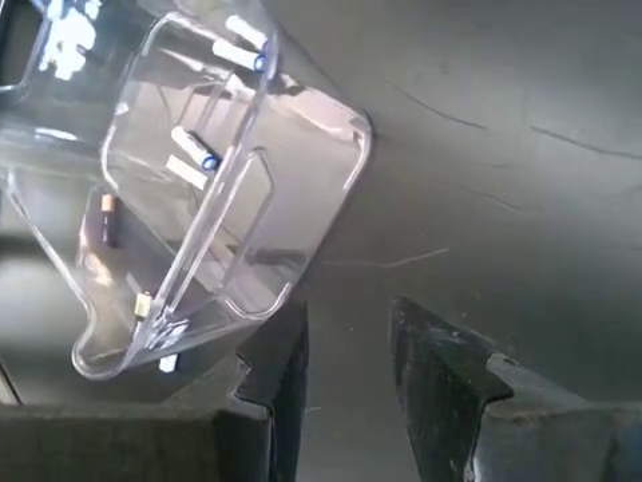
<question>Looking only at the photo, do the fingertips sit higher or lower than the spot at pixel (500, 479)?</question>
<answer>Higher.</answer>
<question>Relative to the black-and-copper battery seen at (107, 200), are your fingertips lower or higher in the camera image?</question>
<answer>Lower.</answer>
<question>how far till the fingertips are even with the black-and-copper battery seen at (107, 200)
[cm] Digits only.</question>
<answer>24.8</answer>
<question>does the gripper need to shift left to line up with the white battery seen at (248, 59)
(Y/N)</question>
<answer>Y.</answer>
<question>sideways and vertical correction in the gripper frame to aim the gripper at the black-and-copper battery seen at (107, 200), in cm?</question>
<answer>left: 17.2, then down: 3.3</answer>
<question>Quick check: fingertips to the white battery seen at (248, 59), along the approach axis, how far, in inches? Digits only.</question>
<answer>8.4</answer>
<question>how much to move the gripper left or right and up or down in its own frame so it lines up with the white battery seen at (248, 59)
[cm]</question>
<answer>left: 4.8, then up: 7.0</answer>
